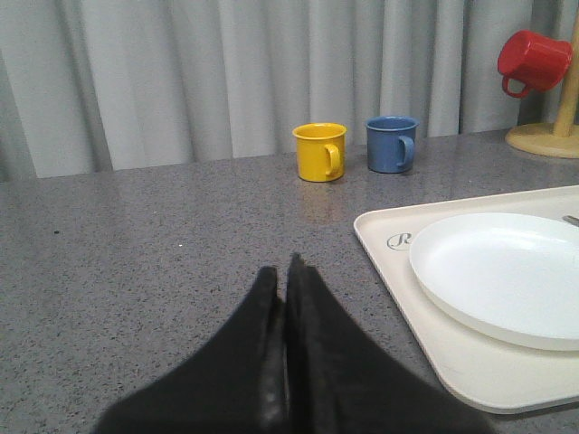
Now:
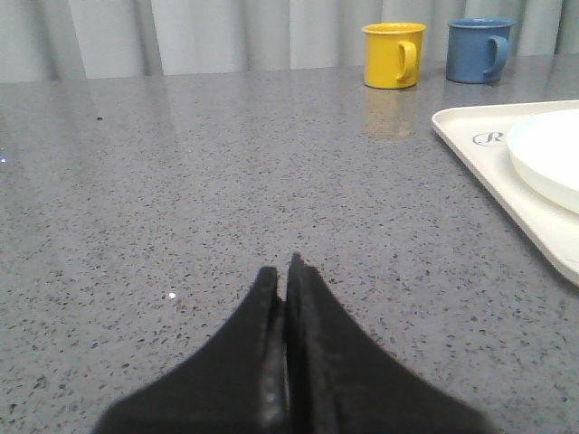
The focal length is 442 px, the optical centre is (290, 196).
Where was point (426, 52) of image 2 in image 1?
[351, 137]
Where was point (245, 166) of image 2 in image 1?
[198, 285]
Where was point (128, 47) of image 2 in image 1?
[78, 147]
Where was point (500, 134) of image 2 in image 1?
[409, 235]
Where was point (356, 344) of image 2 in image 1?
on the gripper
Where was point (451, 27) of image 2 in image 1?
[368, 128]
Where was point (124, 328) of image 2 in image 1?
out of view
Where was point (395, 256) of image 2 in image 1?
hidden
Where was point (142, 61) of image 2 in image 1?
[92, 159]
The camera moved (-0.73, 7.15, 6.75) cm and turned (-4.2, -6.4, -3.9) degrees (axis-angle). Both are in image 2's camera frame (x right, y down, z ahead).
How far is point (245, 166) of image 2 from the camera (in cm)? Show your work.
Same point in image 1: (198, 285)
Lens distortion: small
Without the rotation = (198, 285) rotated by (4.2, 6.4, 3.9) degrees = (245, 246)
Disparity in y = 246 - 166 = 80 px
Pixels from centre = 246 - 196 = 50 px
Depth = (focal length · move down - pixels from centre · move ahead) / disparity = (442 · 7.15 - 50 · 6.75) / 80 = (3160.3 - 337.5) / 80 = 2822.8 / 80 = 35.3 cm
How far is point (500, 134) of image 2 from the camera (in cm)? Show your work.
Same point in image 1: (409, 235)
Lens distortion: small
Without the rotation = (409, 235) rotated by (4.2, 6.4, 3.9) degrees = (461, 213)
Disparity in y = 213 - 134 = 79 px
Pixels from centre = 213 - 196 = 17 px
Depth = (focal length · move down - pixels from centre · move ahead) / disparity = (442 · 7.15 - 17 · 6.75) / 79 = (3160.3 - 114.75) / 79 = 3045.55 / 79 = 38.6 cm
